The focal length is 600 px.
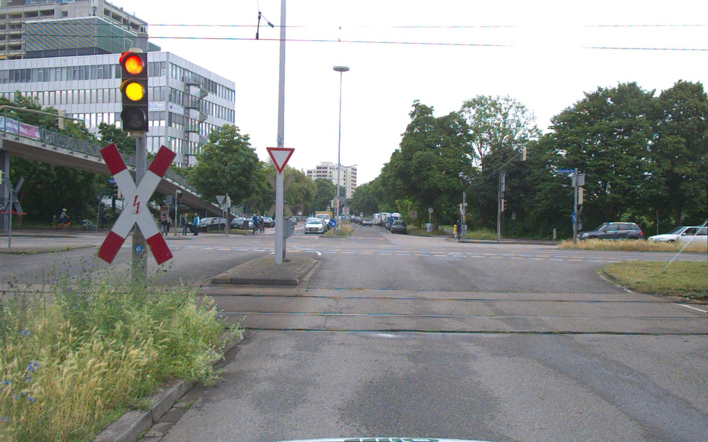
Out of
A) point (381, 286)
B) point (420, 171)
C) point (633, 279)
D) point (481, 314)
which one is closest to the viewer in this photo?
point (481, 314)

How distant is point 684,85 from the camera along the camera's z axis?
54.0 meters

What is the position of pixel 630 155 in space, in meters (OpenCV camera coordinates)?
(23.36, -5.12, 51.48)

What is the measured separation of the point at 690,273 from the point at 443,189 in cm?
4852

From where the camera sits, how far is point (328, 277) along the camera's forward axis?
14925 mm

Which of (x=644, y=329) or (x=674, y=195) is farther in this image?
(x=674, y=195)

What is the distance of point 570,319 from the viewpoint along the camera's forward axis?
31.3ft

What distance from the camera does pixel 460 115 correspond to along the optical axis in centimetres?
7126

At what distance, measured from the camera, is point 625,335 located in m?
8.17

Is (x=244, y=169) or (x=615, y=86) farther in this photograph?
(x=615, y=86)

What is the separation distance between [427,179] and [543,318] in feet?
183

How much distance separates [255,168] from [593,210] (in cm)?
3249

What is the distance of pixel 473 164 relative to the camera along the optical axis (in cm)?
7553

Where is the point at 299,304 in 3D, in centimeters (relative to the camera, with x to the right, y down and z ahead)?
(-107, 146, 1050)

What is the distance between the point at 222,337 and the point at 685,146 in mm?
54312

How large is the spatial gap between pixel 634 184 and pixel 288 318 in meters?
48.7

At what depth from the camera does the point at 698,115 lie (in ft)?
172

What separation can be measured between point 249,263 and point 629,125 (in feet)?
151

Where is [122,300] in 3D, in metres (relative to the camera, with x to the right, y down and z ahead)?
(-2.43, 0.81, 6.10)

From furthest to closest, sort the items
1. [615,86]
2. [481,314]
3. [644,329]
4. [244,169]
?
[615,86] > [244,169] > [481,314] > [644,329]

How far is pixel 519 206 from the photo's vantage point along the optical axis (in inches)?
2397

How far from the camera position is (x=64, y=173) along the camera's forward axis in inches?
2075
